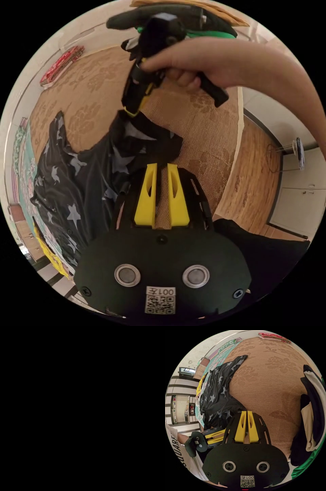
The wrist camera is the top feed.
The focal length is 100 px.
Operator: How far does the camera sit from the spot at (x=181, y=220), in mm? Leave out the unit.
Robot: 63
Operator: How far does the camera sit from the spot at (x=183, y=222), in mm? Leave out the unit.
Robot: 61
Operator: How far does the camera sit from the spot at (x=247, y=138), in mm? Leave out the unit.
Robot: 818
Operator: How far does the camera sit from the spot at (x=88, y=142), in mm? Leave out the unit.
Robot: 237
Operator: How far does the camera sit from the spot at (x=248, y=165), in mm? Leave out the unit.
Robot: 806
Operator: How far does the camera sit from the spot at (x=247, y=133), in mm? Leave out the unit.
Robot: 821
